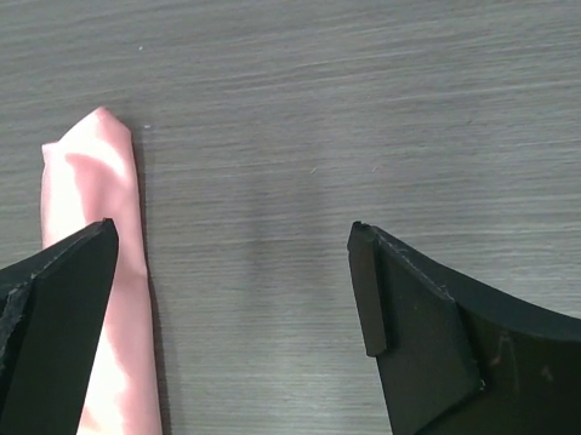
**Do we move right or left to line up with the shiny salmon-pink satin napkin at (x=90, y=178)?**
Left

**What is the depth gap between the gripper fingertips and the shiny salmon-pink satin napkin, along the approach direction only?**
12 cm

